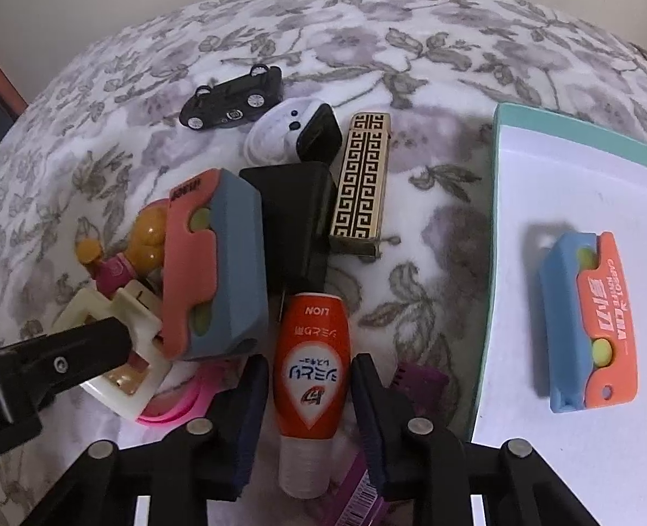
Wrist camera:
Input: how far past the spot at pixel (331, 470) is the spot at pixel (450, 246), depth-wise
Give it in cm. Return JSON.
Output: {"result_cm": 3.3}
Input: how far the spot at pixel (331, 470) from the spot at pixel (278, 367)
Give it in cm. Return JSON.
Output: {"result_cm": 4.4}
Input: The spot at pixel (156, 154) and the spot at pixel (134, 309): which one is nearer to the camera? Return JSON.
Output: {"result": "spot at pixel (134, 309)"}
Input: Would the spot at pixel (486, 310) be more than 7 cm from the camera in this shot? Return JSON.
Output: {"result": true}
Input: Is the spot at pixel (392, 152) more distant from the camera than 10 cm? Return JSON.
Output: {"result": true}
Input: What is the distance between the camera and the spot at pixel (278, 367) in cm? Return JSON.
Output: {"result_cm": 11.2}
